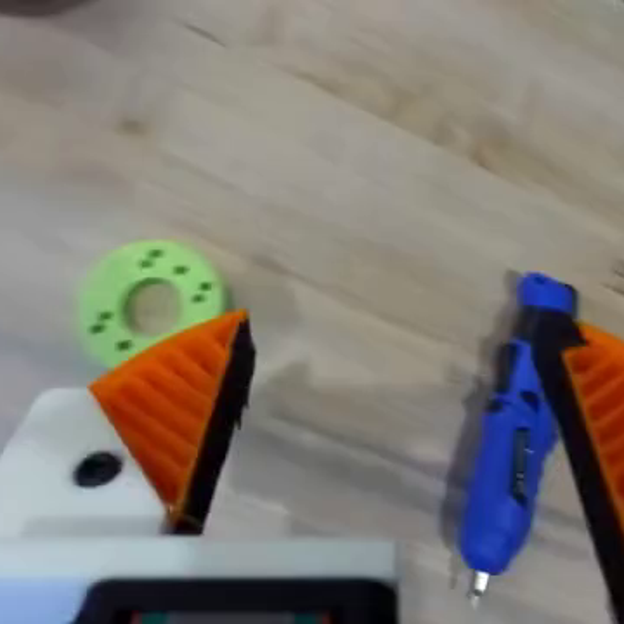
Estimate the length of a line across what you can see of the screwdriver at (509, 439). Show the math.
Actual span ≈ 4.9 cm
Endpoints: (481, 433), (552, 450)
Span in pixels = √((552 - 481)² + (450 - 433)²) = 73 px
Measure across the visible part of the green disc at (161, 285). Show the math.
Actual span ≈ 8.5 cm
Endpoints: (79, 326), (206, 263)
Span in pixels = √((206 - 79)² + (326 - 263)²) = 142 px
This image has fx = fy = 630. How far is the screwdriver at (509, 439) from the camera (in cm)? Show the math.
Depth = focal length · actual span / span in pixels = 630 · 4.9 / 73 = 42.3 cm
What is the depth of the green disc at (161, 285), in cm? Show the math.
Depth = focal length · actual span / span in pixels = 630 · 8.5 / 142 = 37.7 cm
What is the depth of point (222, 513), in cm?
40.9
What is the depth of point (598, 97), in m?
0.508
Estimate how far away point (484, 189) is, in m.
0.477
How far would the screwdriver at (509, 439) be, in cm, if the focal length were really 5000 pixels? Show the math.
Depth = focal length · actual span / span in pixels = 5000 · 4.9 / 73 = 335.6 cm
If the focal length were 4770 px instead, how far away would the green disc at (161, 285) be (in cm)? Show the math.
Depth = focal length · actual span / span in pixels = 4770 · 8.5 / 142 = 285.5 cm
